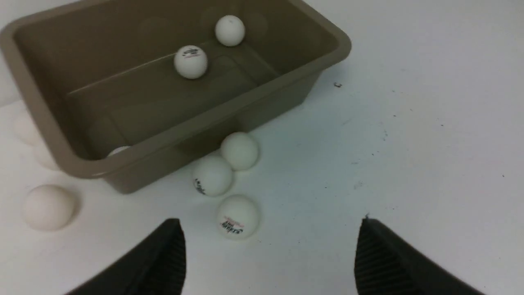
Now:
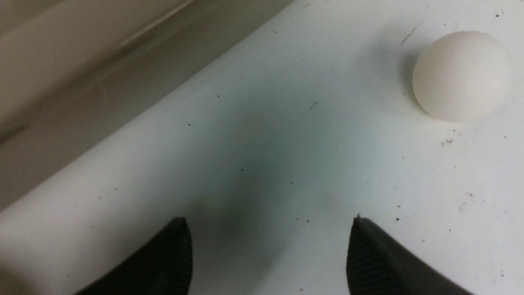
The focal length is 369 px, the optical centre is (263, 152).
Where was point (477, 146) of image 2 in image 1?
[364, 169]
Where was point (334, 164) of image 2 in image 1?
[293, 169]
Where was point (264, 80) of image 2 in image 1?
[267, 135]
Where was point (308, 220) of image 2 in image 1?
[278, 187]
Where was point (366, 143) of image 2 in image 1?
[309, 163]
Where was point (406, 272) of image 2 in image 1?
on the gripper
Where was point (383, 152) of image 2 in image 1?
[316, 166]
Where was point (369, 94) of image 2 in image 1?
[314, 144]
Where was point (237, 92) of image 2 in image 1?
[254, 139]
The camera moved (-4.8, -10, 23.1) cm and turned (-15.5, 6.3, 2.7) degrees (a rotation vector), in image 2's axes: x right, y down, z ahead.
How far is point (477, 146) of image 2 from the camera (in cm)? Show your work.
Match in image 1: (364, 169)
Lens distortion: small
Corrected for the turn = (364, 169) rotated by (15.5, -6.3, -2.7) degrees = (322, 65)
Disparity in x = 322 - 477 = -155 px
Pixels from centre = 322 - 263 = 59 px
Depth = (focal length × move right - pixels from centre × move ahead) / disparity = (369 × (-4.8) - 59 × 23.1) / (-155) = (-1771.2 - 1362.9) / (-155) = -3134.1 / (-155) = 20.2 cm
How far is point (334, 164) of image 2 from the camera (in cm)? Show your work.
Match in image 1: (293, 169)
Lens distortion: small
Corrected for the turn = (293, 169) rotated by (15.5, -6.3, -2.7) degrees = (251, 67)
Disparity in y = 67 - 164 = -97 px
Pixels from centre = 67 - 152 = -85 px
Depth = (focal length × move down - pixels from centre × move ahead) / disparity = (369 × (-10) - (-85) × 23.1) / (-97) = (-3690 - (-1963.5)) / (-97) = -1726.5 / (-97) = 17.8 cm
